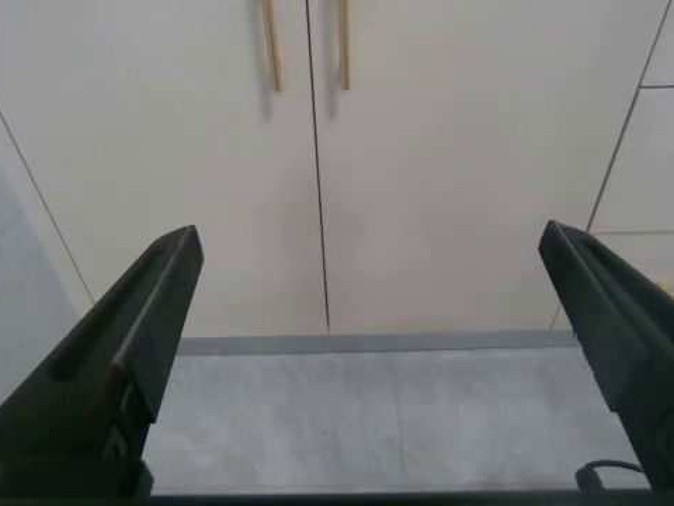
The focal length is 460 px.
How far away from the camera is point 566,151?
617mm

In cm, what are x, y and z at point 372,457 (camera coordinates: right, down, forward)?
(6.2, 35.7, 78.2)

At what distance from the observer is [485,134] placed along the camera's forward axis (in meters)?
0.601

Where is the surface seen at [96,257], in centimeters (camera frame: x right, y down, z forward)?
(-38.4, 0.8, 71.9)

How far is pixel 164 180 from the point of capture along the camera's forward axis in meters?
0.636

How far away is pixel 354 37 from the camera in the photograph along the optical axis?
1.715 ft

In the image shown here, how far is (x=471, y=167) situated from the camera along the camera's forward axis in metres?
0.632

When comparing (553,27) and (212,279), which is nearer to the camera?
(553,27)

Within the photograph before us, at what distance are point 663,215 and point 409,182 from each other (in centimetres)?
41.4

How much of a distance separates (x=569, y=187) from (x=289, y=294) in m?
0.471

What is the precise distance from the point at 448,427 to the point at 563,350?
0.310 meters

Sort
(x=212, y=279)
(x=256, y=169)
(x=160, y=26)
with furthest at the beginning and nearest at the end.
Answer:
1. (x=212, y=279)
2. (x=256, y=169)
3. (x=160, y=26)

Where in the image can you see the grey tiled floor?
[369,406]

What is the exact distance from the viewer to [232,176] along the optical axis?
634 mm

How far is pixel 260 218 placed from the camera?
0.682 metres

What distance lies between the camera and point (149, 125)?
1.918ft

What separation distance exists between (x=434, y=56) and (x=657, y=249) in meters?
0.520

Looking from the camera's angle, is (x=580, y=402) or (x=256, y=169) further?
(x=580, y=402)
